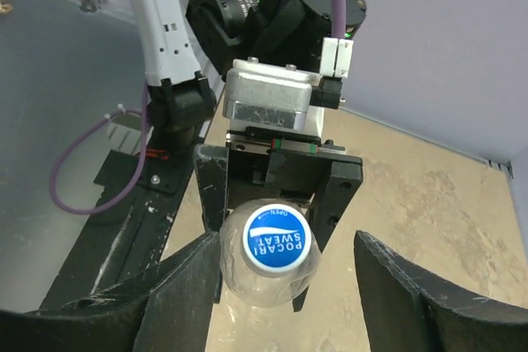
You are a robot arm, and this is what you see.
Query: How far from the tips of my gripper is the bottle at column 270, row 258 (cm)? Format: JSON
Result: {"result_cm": 1.2}
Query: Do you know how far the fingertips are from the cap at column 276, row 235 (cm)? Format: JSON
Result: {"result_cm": 0.7}
